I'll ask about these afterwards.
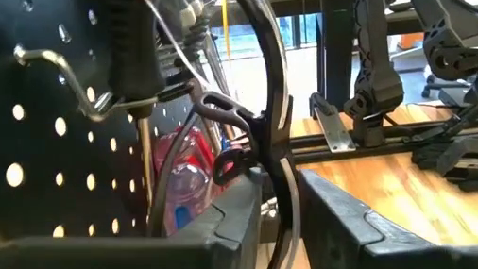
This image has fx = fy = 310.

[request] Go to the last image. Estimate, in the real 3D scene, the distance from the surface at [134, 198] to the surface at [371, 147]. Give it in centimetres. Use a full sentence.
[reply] In the real scene, the surface at [134, 198] and the surface at [371, 147] are separated by 57.3 cm, point to point.
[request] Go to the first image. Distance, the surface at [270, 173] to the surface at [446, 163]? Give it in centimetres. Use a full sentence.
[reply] The real-world distance between the surface at [270, 173] and the surface at [446, 163] is approximately 29.6 cm.
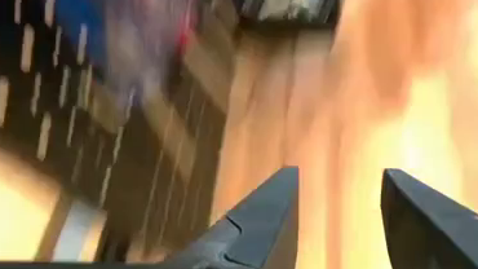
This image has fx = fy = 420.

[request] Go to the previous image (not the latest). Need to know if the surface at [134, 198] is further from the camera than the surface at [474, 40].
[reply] no
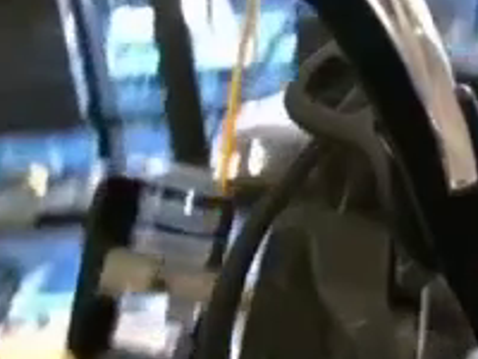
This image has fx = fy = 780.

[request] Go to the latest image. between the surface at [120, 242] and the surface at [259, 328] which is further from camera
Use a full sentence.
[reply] Of the two, the surface at [120, 242] and the surface at [259, 328], the farther is the surface at [120, 242].
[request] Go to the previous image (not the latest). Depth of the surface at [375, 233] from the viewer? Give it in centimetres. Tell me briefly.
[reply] The surface at [375, 233] is at a depth of 36.5 cm.
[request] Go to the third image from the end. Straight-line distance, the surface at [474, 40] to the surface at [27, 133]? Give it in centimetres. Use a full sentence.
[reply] A straight line from the surface at [474, 40] to the surface at [27, 133] would be 44.3 cm long.
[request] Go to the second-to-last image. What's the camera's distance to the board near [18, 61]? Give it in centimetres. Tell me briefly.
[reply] The board near [18, 61] sits 16.4 cm from the camera.
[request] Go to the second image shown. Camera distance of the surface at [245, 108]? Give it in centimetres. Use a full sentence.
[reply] Relative to the camera, the surface at [245, 108] sits at a depth of 46.4 cm.
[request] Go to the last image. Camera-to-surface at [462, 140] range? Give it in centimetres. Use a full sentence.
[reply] Seen from the camera, the surface at [462, 140] lies at a depth of 7.5 cm.
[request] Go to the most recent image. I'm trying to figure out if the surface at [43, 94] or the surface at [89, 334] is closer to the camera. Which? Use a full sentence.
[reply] Of the surface at [43, 94] and the surface at [89, 334], the one in front from the camera's view is the surface at [89, 334].
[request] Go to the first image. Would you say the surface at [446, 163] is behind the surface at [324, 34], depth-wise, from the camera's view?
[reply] no
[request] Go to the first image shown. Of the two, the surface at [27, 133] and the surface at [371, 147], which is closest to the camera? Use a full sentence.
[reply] Of the surface at [371, 147] and the surface at [27, 133], the one nearer the lens is the surface at [27, 133].
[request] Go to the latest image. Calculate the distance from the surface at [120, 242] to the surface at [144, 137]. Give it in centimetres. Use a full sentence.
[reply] A straight line from the surface at [120, 242] to the surface at [144, 137] would be 334.2 cm long.
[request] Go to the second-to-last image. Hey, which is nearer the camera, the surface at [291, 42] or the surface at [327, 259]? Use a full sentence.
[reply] Weighing the surface at [291, 42] against the surface at [327, 259] for camera distance, the nearer is the surface at [327, 259].
